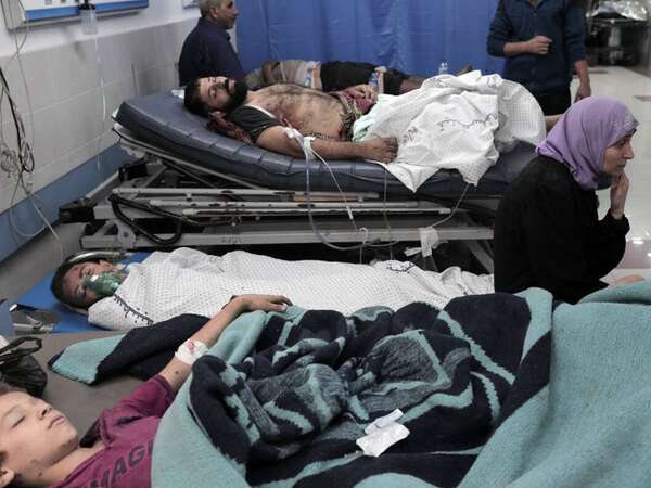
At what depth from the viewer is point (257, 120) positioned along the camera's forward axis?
3.04 m

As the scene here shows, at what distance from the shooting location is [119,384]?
5.36 feet

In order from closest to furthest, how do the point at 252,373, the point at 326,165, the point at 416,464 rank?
1. the point at 416,464
2. the point at 252,373
3. the point at 326,165

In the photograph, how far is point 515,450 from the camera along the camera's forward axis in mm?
1155

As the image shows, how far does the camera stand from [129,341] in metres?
1.66

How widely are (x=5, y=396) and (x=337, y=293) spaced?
1.19m

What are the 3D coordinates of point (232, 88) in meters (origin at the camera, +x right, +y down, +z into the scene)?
(-0.48, -0.80, 3.21)

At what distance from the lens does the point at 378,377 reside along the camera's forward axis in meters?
1.44

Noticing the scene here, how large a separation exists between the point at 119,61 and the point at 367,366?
3.00 meters

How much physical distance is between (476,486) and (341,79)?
3593mm

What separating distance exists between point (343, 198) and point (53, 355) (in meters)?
1.46

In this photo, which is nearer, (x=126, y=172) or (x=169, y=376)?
(x=169, y=376)

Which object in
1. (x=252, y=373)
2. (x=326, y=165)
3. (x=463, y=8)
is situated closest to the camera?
(x=252, y=373)

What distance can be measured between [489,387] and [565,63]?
8.95ft

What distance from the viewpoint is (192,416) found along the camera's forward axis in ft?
3.88

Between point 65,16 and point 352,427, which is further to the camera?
point 65,16

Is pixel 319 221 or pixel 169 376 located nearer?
pixel 169 376

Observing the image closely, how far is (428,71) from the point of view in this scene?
4540 mm

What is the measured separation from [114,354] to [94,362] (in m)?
0.06

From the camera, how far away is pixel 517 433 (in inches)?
46.2

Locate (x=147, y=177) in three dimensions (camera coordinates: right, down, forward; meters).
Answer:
(-0.92, -0.34, 3.21)

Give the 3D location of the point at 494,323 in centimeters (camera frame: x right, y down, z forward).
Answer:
(39, 19, 143)

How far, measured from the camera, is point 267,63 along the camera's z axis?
454 centimetres
